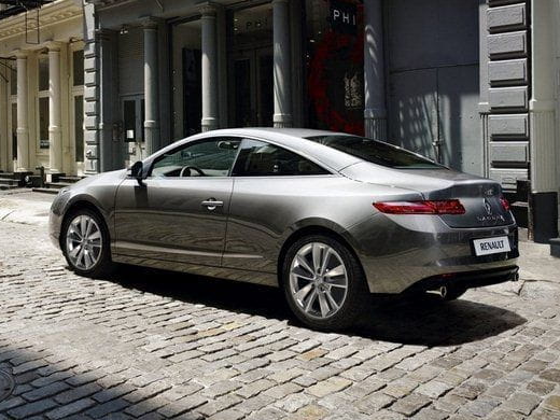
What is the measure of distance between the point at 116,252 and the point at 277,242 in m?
2.17

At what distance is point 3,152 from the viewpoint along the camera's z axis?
23983 millimetres

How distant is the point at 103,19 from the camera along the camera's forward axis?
18.1m

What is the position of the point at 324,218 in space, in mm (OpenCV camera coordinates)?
(334, 60, 4923)

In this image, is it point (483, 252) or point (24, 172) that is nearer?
point (483, 252)

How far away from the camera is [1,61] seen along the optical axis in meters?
23.5

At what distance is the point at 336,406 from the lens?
11.6ft

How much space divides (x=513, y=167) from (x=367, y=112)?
10.2ft

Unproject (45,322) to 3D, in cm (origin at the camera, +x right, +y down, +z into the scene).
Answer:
(-185, 89, 531)

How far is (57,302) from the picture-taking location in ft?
19.8

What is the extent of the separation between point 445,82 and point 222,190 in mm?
6880

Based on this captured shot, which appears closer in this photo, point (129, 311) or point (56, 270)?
point (129, 311)

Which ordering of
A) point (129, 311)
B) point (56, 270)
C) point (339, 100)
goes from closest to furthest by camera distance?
point (129, 311)
point (56, 270)
point (339, 100)

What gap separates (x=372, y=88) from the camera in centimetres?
1206

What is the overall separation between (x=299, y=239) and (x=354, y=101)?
830 centimetres

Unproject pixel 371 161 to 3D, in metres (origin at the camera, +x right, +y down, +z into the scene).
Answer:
(0.72, -0.39, 5.21)

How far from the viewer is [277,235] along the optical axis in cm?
527

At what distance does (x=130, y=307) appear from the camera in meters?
5.88

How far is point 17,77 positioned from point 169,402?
21052 mm

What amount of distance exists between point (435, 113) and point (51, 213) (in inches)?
271

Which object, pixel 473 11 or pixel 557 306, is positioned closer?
pixel 557 306

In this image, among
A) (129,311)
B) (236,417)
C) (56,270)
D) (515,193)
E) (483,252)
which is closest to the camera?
(236,417)

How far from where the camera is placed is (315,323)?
5055 mm
